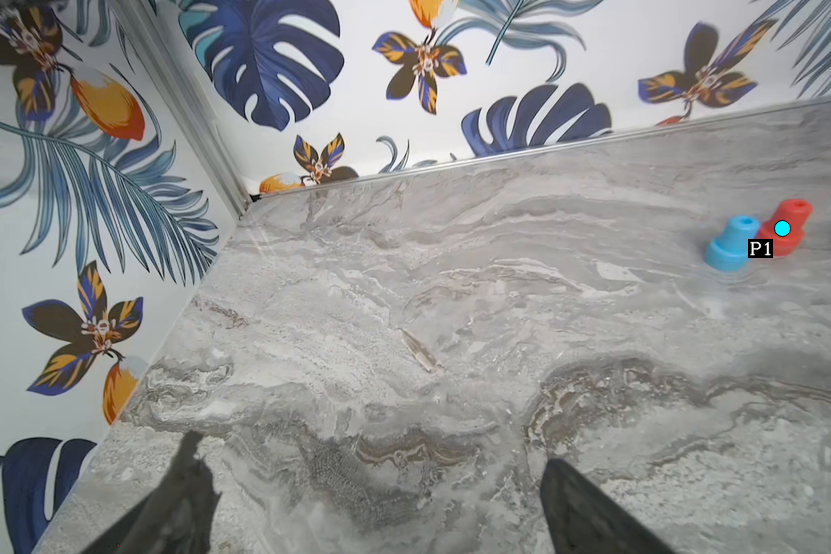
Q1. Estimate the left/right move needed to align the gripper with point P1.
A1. Probably 322 mm right.

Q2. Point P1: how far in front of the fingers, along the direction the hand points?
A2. Point P1: 201 mm.

